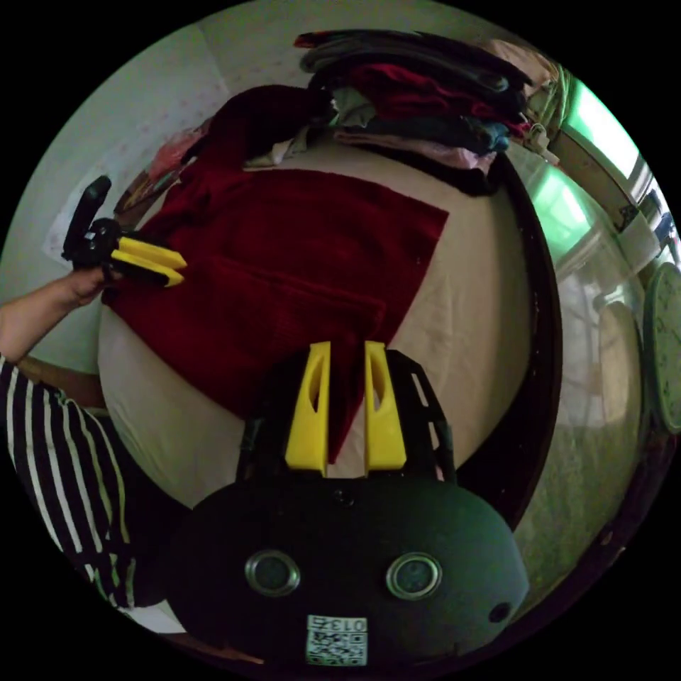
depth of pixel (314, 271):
10.2 inches.
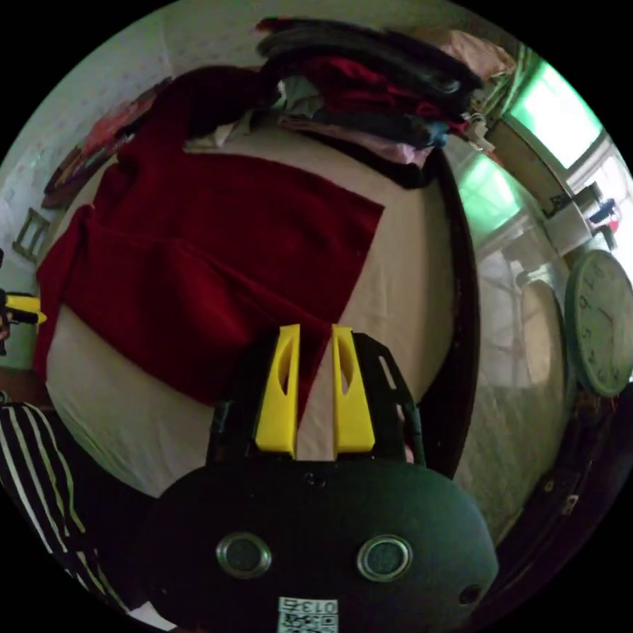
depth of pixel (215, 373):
9.3 inches.
